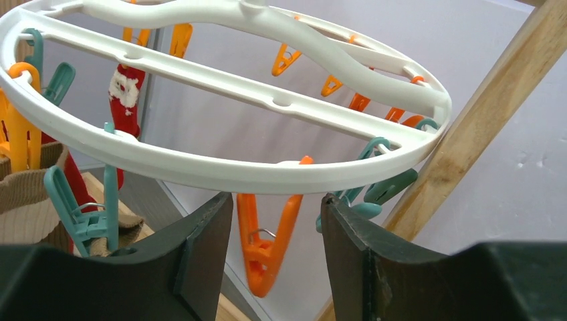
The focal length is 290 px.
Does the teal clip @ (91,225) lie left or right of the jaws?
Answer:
Left
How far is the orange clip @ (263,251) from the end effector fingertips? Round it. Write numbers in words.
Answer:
Three centimetres
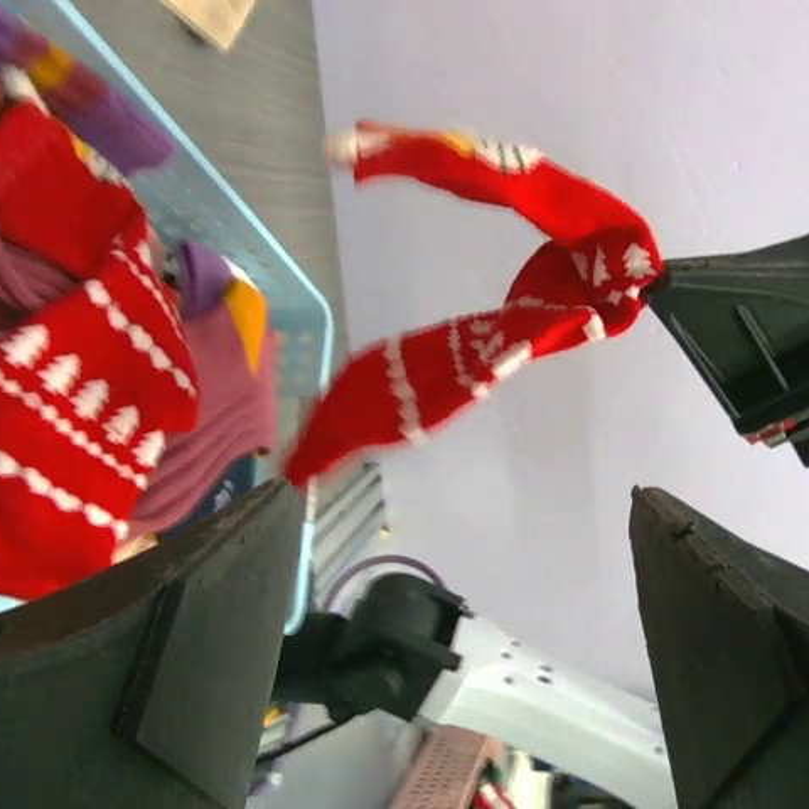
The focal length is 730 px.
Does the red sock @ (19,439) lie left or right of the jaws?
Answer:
Left
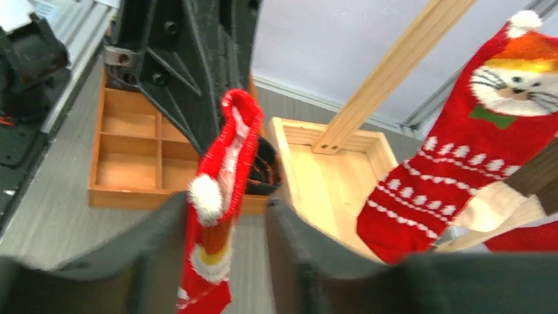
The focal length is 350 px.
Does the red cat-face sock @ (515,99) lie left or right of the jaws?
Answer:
Right
